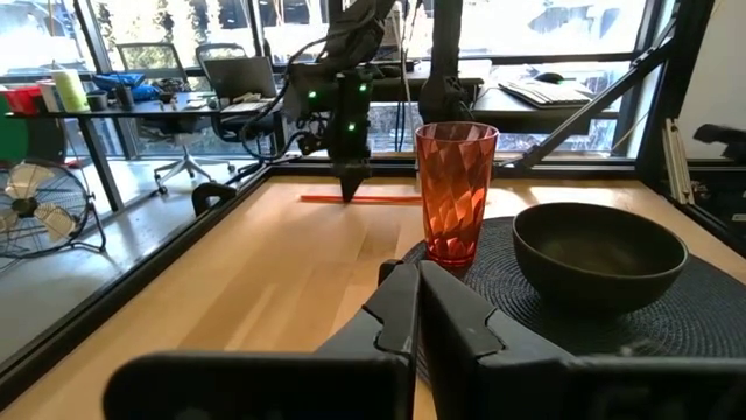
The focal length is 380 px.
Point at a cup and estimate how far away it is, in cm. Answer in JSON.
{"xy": [455, 144], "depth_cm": 39.7}
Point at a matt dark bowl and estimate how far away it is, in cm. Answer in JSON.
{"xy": [602, 260], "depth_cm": 40.5}
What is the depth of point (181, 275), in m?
0.465
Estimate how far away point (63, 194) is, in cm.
215.5
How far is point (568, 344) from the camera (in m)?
0.337
